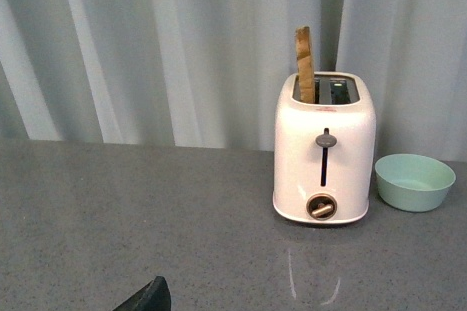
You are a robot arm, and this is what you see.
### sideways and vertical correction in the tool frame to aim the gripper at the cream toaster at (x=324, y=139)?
right by 3.2 cm; down by 8.9 cm

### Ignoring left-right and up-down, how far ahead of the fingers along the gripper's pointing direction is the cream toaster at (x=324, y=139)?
35.7 cm

